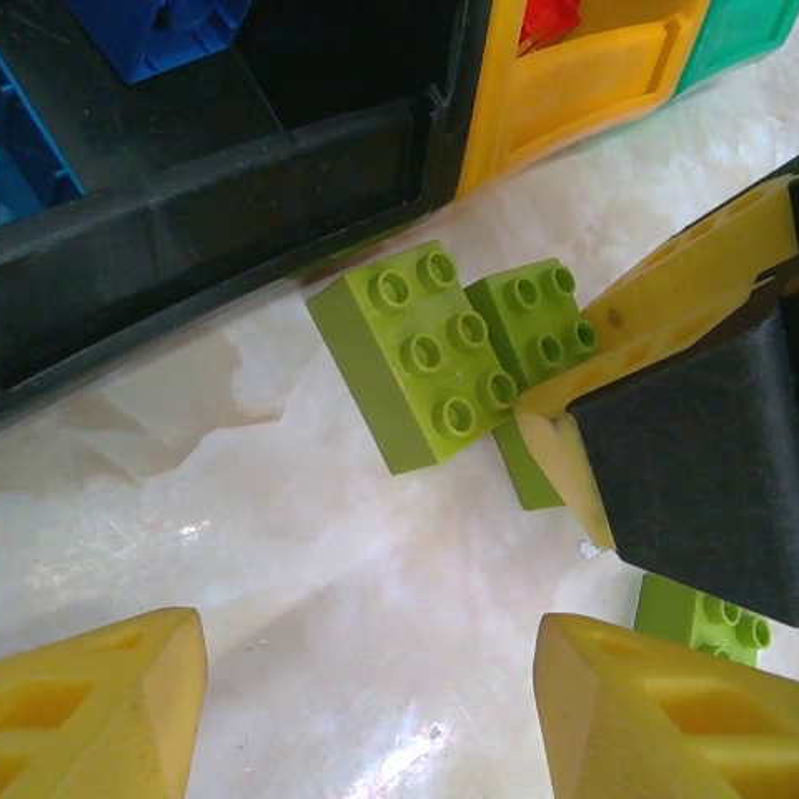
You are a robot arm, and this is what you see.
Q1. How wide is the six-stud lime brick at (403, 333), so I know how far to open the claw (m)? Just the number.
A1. 0.037

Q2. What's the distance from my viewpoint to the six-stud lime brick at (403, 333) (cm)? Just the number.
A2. 15.3

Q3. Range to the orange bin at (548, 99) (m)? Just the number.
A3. 0.164

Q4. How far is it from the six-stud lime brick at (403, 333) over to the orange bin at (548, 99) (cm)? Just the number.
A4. 7.2

